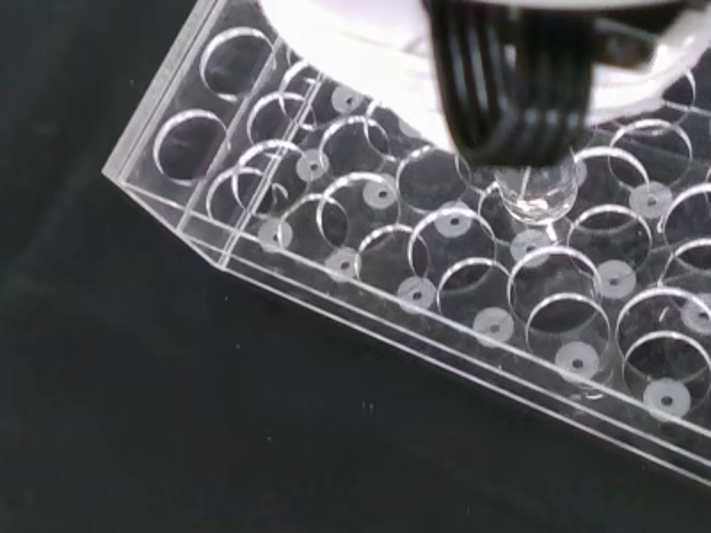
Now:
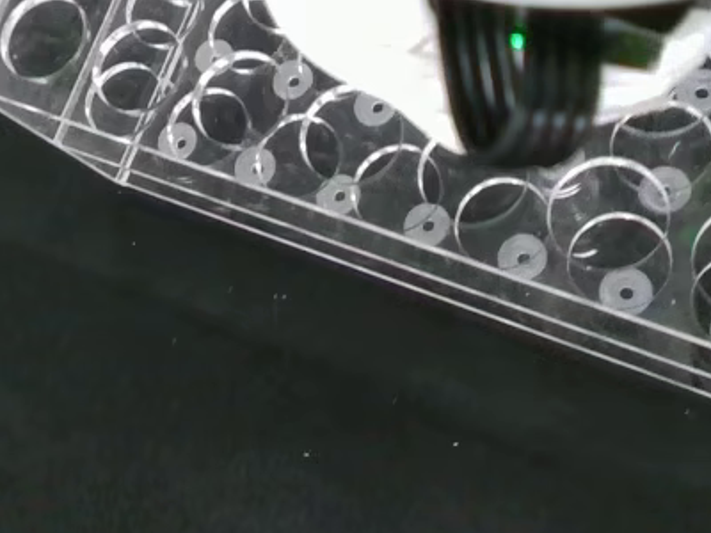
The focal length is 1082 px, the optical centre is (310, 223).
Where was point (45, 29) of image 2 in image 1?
[187, 139]
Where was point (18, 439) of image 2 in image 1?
[120, 515]
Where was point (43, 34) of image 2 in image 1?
[185, 144]
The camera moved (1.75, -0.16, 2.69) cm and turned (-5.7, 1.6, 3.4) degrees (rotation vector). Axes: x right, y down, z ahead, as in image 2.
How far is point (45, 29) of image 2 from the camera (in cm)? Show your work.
Match in image 1: (187, 139)
Lens distortion: small
Corrected for the turn = (187, 139) rotated by (5.7, -1.6, -3.4) degrees = (146, 38)
Parallax in x = 146 - 45 = 101 px
Pixels from centre = 146 - 310 = -164 px
Depth = (focal length × move right - pixels from centre × move ahead) / parallax = (1082 × 1.75 - (-164) × 2.69) / 101 = (1893.5 - (-441.16)) / 101 = 2334.66 / 101 = 23.1 cm
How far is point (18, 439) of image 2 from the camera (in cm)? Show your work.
Match in image 1: (120, 515)
Lens distortion: small
Corrected for the turn = (120, 515) rotated by (5.7, -1.6, -3.4) degrees = (107, 415)
Parallax in x = 107 - 18 = 89 px
Pixels from centre = 107 - 310 = -203 px
Depth = (focal length × move right - pixels from centre × move ahead) / parallax = (1082 × 1.75 - (-203) × 2.69) / 89 = (1893.5 - (-546.07)) / 89 = 2439.57 / 89 = 27.4 cm
